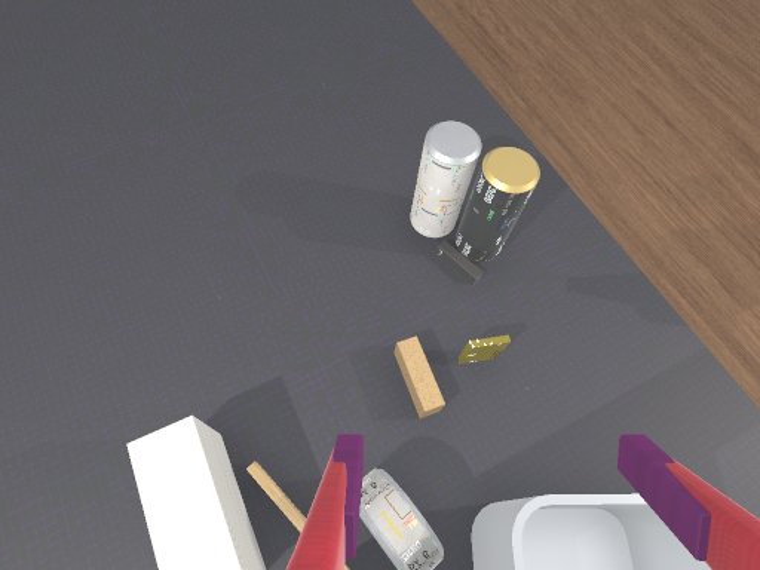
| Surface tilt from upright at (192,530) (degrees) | 90 |
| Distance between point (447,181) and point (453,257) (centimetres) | 9.7 |
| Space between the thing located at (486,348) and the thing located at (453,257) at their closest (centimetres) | 7.8 |
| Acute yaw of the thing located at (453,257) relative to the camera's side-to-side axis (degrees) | 45 |
